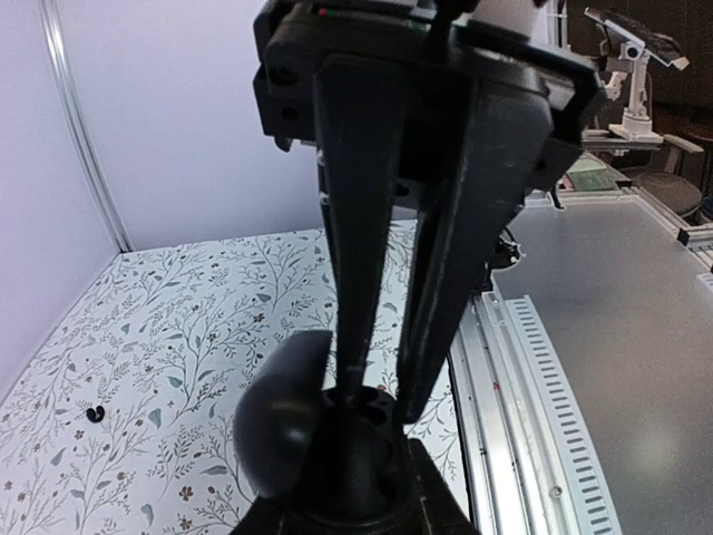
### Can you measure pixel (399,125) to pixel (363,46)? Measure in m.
around 0.022 m

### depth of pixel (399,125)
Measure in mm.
around 75 mm

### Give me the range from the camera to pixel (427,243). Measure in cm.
around 11.8 cm

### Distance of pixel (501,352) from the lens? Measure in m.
around 0.421 m

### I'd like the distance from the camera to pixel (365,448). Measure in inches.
around 2.6 in

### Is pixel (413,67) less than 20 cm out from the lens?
yes

